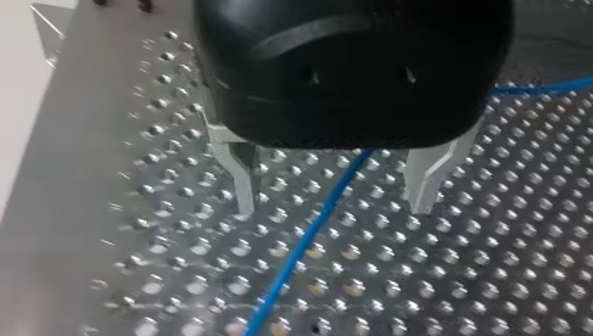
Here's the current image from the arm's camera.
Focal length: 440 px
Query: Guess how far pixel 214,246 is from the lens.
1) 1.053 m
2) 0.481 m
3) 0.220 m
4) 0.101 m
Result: 3)
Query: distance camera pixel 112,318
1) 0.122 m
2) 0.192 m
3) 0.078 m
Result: 2)
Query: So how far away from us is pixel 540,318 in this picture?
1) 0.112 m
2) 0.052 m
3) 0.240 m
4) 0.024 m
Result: 3)
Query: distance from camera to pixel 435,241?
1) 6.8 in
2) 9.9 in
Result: 2)
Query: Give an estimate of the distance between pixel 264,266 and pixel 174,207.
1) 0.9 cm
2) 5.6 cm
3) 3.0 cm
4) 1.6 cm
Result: 2)
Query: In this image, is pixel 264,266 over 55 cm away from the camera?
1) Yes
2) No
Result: 2)
